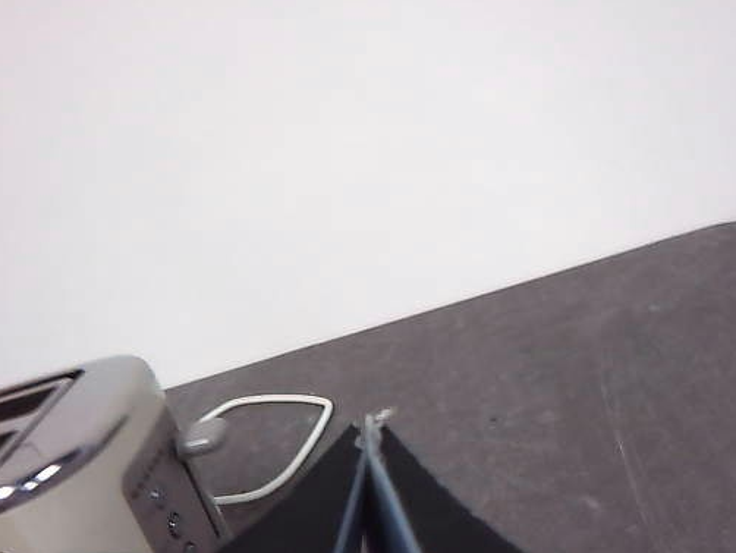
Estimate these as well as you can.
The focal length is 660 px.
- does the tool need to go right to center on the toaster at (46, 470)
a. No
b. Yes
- a
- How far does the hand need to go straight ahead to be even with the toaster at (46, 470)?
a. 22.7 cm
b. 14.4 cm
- b
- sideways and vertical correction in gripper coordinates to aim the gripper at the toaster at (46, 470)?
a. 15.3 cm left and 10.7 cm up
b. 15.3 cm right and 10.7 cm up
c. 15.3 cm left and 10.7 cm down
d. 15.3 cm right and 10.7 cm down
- c
